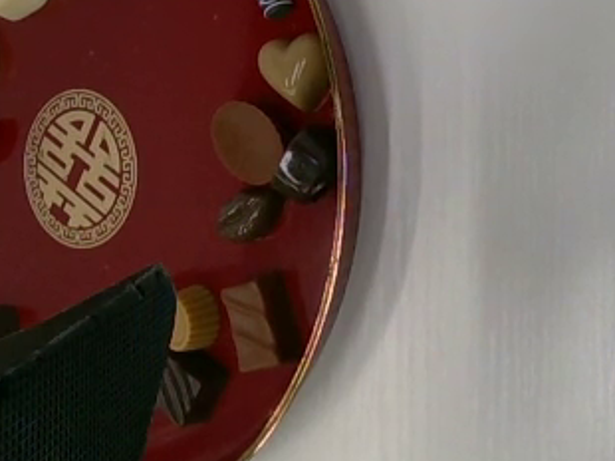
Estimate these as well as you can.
which one is more distant the chocolate at 246,221 or the gold emblem
The gold emblem, it's more distant.
The red plate at 159,34 and the chocolate at 246,221: distance?
Best guess: 3.6 inches.
I'm wondering whether the chocolate at 246,221 is less wide than 0.4 inches.
Nope
how far away is the red plate from the camera in this shot
About 12.5 inches.
